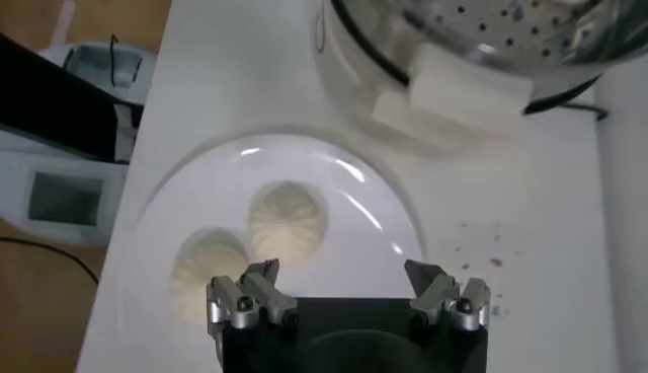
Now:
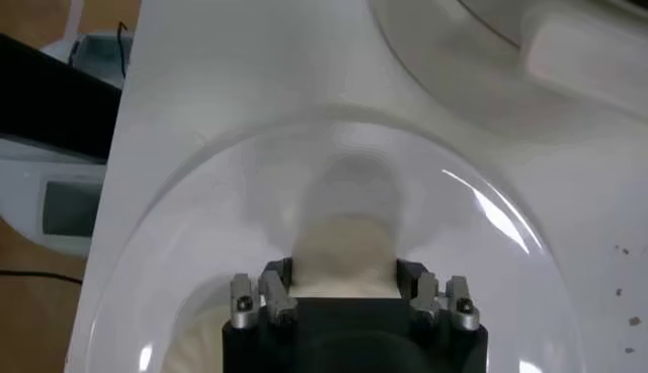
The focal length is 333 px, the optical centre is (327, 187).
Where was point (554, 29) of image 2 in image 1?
[393, 105]
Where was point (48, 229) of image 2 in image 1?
[32, 215]
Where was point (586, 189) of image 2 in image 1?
[449, 193]
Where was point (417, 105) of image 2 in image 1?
[347, 133]
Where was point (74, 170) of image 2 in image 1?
[63, 164]
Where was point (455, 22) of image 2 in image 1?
[362, 89]
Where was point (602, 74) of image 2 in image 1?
[413, 128]
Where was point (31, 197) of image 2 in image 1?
[18, 185]
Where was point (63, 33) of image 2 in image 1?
[50, 40]
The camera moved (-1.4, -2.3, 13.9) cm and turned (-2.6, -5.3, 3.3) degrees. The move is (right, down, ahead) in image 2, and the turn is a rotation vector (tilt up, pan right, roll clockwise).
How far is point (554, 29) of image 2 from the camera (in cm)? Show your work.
Match in image 1: (393, 105)
Lens distortion: small
Corrected for the turn = (393, 105) rotated by (2.6, 5.3, -3.3) degrees = (421, 82)
Parallax in x = 421 - 554 = -133 px
Pixels from centre = 421 - 327 = 94 px
Depth = (focal length × move right - pixels from centre × move ahead) / parallax = (333 × (-1.4) - 94 × 13.9) / (-133) = (-466.2 - 1306.6) / (-133) = -1772.8 / (-133) = 13.3 cm
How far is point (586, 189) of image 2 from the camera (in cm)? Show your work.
Match in image 1: (449, 193)
Lens distortion: small
Corrected for the turn = (449, 193) rotated by (2.6, 5.3, -3.3) degrees = (485, 170)
Parallax in x = 485 - 586 = -101 px
Pixels from centre = 485 - 327 = 158 px
Depth = (focal length × move right - pixels from centre × move ahead) / parallax = (333 × (-1.4) - 158 × 13.9) / (-101) = (-466.2 - 2196.2) / (-101) = -2662.4 / (-101) = 26.4 cm
